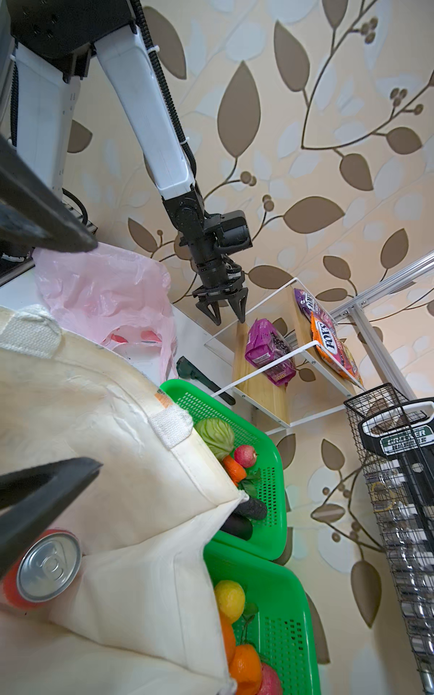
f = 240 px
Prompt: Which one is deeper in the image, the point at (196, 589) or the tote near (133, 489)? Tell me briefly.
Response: The tote near (133, 489) is the more distant one.

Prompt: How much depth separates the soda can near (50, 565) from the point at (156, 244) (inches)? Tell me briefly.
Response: The gap is 21.5 inches.

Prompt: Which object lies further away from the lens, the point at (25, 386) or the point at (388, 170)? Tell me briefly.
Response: The point at (388, 170) is further away.

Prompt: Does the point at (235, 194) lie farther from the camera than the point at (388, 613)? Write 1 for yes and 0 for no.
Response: 1

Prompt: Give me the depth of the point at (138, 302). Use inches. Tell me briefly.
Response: Somewhere near 23.7 inches.

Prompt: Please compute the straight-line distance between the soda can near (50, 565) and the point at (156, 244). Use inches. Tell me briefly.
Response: Just about 31.3 inches.

